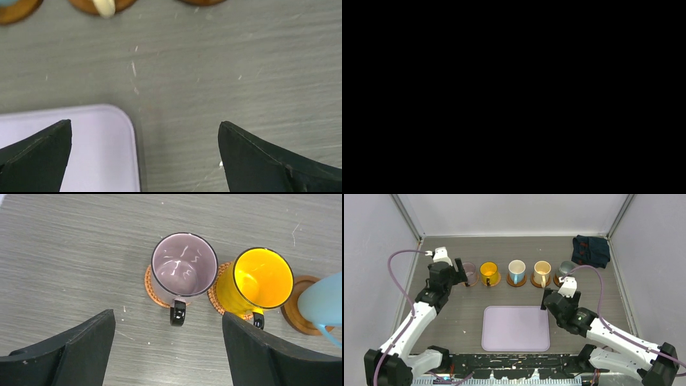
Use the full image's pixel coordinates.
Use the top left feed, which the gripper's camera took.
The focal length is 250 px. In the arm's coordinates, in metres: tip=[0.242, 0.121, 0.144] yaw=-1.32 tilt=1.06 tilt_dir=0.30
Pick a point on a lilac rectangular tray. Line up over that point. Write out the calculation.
Lilac rectangular tray: at (93, 164)
Where the gripper would land: (156, 135)
Gap right in the picture ≈ -0.070 m
Gap up in the picture ≈ -0.033 m
Picture right, in the arm's axes = (cos(yaw), sin(yaw)) = (cos(-1.32), sin(-1.32)) = (0.248, -0.969)
Picture up, in the arm's axes = (-sin(yaw), cos(yaw)) = (0.969, 0.248)
Move = gap right × picture right + gap up × picture up = -0.070 × (0.248, -0.969) + (-0.033) × (0.969, 0.248) = (-0.049, 0.060) m
Target = tip + move = (0.242, 0.121) + (-0.049, 0.060) = (0.193, 0.181) m
Distance to move = √((-0.049)² + 0.060²) = 0.077 m
Already lined up (within 0.02 m)? 0.077 ≥ 0.02, so no
